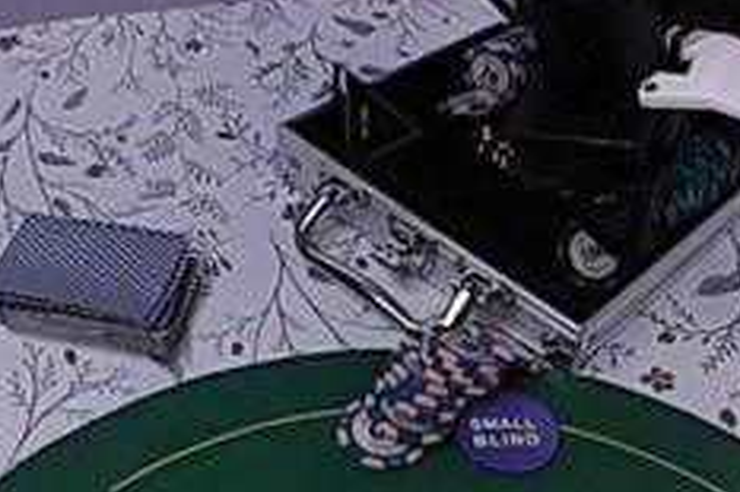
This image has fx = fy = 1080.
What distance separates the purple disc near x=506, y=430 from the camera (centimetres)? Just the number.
47.8
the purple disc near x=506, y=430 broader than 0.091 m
Nope.
